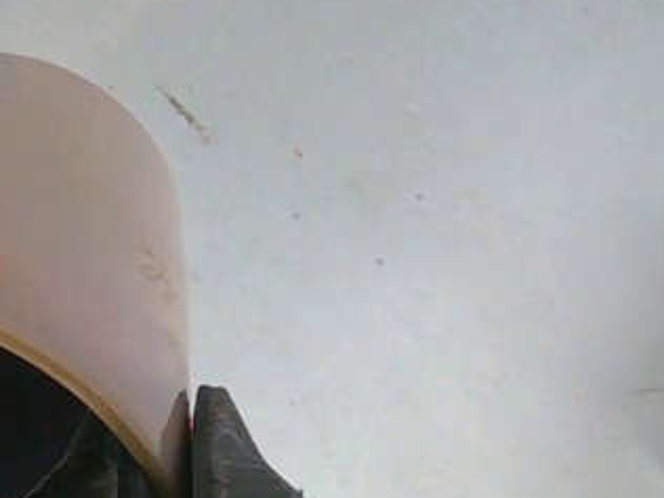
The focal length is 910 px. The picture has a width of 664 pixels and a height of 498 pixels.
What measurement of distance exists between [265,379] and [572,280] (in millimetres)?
112

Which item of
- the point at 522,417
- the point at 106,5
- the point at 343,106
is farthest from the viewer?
the point at 522,417

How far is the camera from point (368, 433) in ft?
1.038

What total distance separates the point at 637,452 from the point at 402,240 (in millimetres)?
117

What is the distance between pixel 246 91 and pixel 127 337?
19.6cm

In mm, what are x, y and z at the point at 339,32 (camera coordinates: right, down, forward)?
(1, -71, 305)

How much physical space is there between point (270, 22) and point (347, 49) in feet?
0.090

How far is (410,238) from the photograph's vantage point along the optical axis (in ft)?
1.034

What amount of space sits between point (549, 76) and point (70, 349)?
0.837 feet

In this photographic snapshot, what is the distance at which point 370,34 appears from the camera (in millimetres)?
307

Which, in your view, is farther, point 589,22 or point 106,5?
point 589,22

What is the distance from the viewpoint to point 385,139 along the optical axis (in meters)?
0.311

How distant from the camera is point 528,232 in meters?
0.325

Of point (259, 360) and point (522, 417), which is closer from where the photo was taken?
point (259, 360)

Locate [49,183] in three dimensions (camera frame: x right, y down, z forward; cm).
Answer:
(-4.4, -1.0, 13.6)

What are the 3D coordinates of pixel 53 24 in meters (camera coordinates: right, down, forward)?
(-0.090, -0.072, 0.283)

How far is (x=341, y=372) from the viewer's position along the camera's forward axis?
0.313m

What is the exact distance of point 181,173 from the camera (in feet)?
0.970

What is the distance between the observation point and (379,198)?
1.023 ft

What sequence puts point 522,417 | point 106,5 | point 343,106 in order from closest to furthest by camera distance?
point 106,5, point 343,106, point 522,417

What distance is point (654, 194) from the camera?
33.5cm

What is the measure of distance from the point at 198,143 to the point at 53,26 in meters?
0.060

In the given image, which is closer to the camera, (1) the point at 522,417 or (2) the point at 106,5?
(2) the point at 106,5
